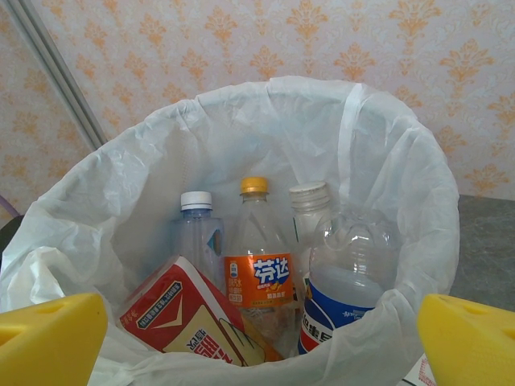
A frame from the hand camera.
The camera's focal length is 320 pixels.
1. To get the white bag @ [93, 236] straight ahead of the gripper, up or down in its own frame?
It's down.
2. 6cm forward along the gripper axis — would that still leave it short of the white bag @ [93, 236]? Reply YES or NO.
YES
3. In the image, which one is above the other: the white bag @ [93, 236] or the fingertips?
In the image, the white bag @ [93, 236] is above the fingertips.
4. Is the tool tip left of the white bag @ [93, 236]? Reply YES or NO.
NO
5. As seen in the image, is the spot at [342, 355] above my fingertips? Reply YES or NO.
NO.
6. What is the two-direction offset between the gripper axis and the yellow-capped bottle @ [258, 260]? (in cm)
Move the gripper 0.3cm left and 12.5cm down.
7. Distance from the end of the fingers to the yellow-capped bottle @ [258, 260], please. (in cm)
Around 21.8cm to the yellow-capped bottle @ [258, 260].
